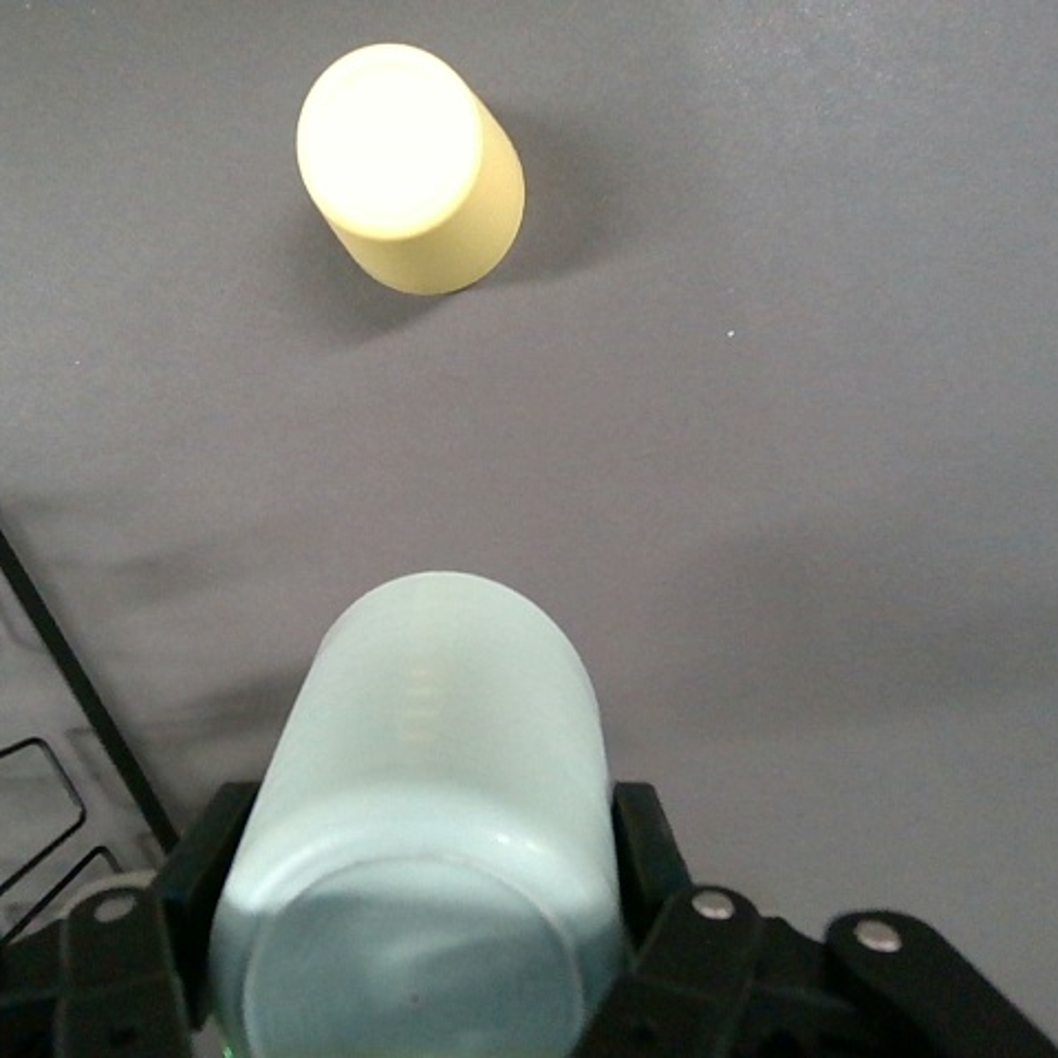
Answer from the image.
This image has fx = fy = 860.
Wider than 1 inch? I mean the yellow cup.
Yes.
